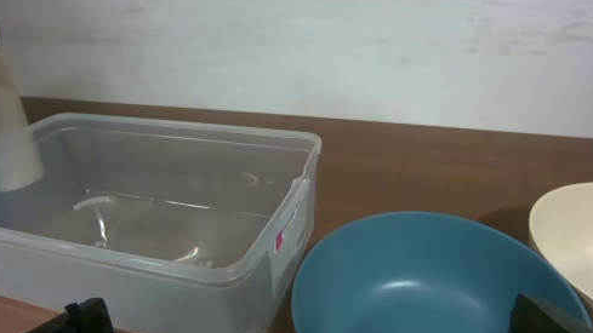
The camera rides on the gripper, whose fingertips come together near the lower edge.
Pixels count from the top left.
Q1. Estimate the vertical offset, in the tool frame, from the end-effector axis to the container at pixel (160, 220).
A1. For the arm to point straight at the container at pixel (160, 220), its up/down shift in gripper coordinates is 150 mm down.

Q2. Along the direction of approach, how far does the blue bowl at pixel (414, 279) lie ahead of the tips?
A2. 179 mm forward.

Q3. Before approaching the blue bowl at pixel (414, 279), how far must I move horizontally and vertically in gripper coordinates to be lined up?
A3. The gripper should go 89 mm to the right and 134 mm down.

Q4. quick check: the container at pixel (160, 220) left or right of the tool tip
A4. Hmm, left.

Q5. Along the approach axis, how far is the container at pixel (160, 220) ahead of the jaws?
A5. About 292 mm.

